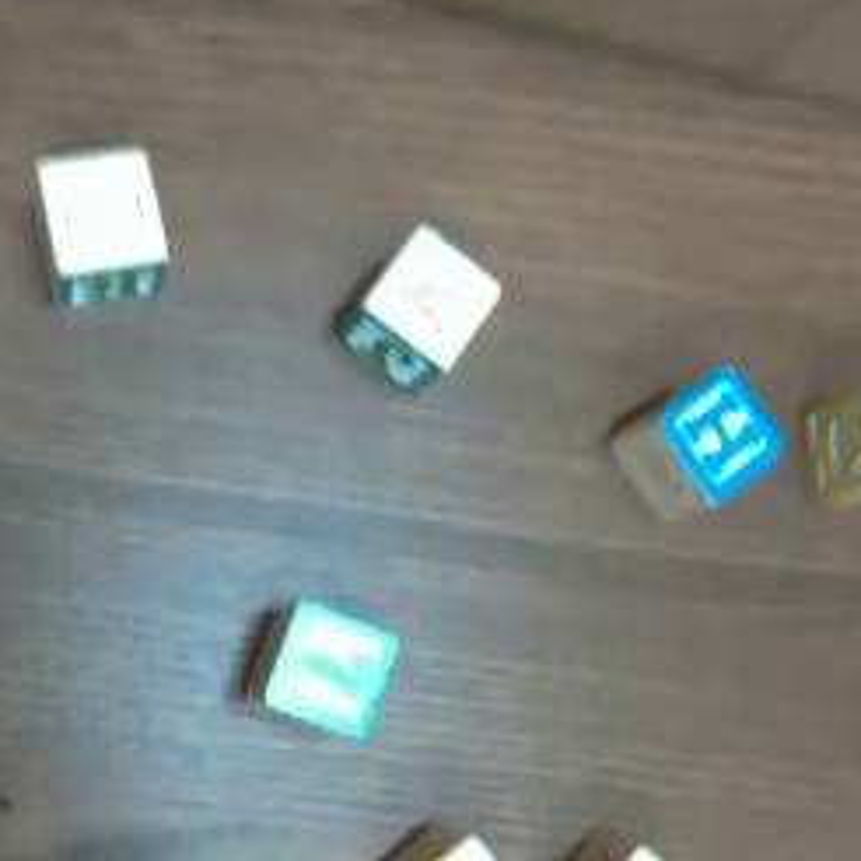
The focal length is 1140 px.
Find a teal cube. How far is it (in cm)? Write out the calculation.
Position in the image: (323, 670)
Edge pixels: (305, 723), (341, 614)
Span in pixels = sqrt((341 - 305)^2 + (723 - 614)^2) = 115 px
Real span ≈ 3.0 cm
Distance from the camera = focal length * real span / span in pixels = 1140 * 3.0 / 115 = 29.7 cm
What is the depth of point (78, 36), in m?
0.335
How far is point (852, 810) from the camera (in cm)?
36.4
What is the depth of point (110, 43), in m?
0.337
